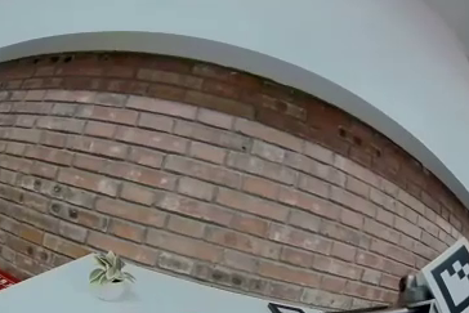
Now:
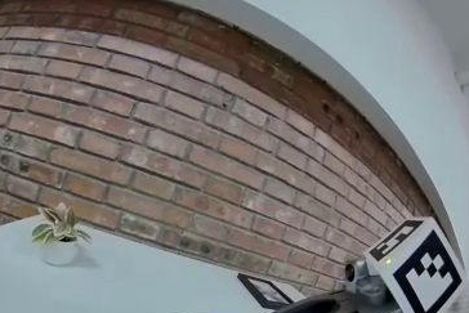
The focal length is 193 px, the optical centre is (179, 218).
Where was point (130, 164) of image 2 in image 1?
[164, 209]
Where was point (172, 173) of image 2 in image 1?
[201, 214]
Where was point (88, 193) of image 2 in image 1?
[129, 235]
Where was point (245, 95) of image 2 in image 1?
[262, 136]
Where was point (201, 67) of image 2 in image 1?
[219, 116]
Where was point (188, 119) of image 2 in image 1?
[212, 165]
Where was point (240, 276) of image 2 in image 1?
[270, 305]
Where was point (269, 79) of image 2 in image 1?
[283, 116]
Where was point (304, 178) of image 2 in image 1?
[328, 205]
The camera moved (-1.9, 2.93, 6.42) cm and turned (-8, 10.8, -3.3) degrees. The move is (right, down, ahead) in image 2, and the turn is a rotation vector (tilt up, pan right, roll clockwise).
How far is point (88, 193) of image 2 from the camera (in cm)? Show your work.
Same point in image 1: (129, 235)
Lens distortion: too large to triangulate
Estimated depth ≈ 48.4 cm
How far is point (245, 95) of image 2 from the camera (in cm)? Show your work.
Same point in image 1: (262, 136)
Lens distortion: too large to triangulate
Estimated depth ≈ 49.0 cm
